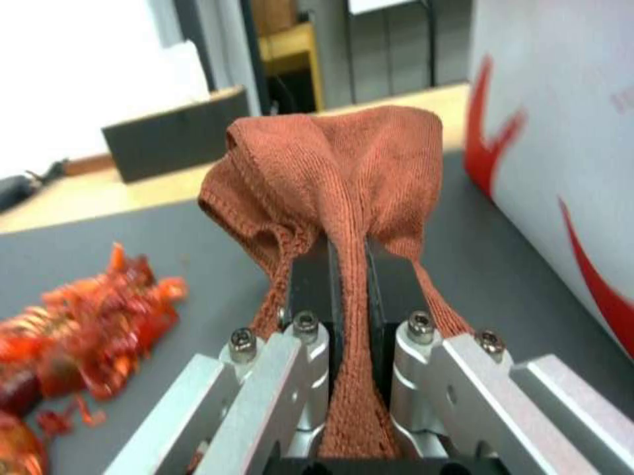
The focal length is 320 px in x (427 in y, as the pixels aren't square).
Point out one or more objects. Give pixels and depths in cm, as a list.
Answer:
- rust-red towel (337, 171): 13.4 cm

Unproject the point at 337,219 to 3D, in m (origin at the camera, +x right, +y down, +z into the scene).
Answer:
(0.008, -0.005, 0.121)

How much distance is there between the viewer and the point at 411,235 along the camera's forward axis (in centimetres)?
14.1

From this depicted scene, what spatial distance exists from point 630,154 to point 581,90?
28 mm

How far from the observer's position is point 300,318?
88 mm

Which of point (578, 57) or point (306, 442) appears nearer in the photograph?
point (306, 442)

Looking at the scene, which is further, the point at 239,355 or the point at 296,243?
the point at 296,243

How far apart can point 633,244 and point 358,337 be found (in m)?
0.117

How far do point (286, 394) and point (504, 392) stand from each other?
0.045 meters

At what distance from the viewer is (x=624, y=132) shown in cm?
11.9

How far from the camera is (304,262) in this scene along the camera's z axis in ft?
0.362

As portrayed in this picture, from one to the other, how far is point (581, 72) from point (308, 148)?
11.5 cm

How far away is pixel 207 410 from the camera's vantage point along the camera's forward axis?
0.070 meters

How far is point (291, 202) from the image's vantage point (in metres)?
0.142

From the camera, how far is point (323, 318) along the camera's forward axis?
90 mm

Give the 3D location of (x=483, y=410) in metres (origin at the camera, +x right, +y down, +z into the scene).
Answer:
(0.033, 0.026, 0.064)

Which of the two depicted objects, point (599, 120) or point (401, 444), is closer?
point (401, 444)

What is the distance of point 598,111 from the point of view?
12.7cm
